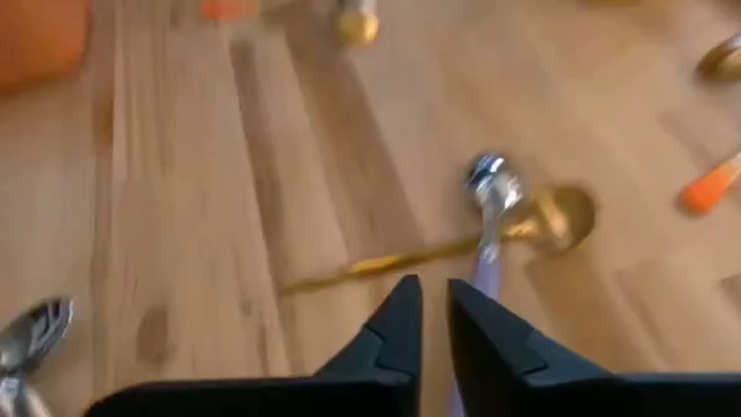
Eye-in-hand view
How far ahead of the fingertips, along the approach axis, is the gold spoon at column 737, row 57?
7 inches.
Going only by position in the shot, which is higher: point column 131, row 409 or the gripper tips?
The gripper tips.
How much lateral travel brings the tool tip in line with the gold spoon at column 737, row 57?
8 inches to the right.
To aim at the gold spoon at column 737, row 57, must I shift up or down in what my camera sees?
Up.
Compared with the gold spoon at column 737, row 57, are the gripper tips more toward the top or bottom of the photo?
Bottom.
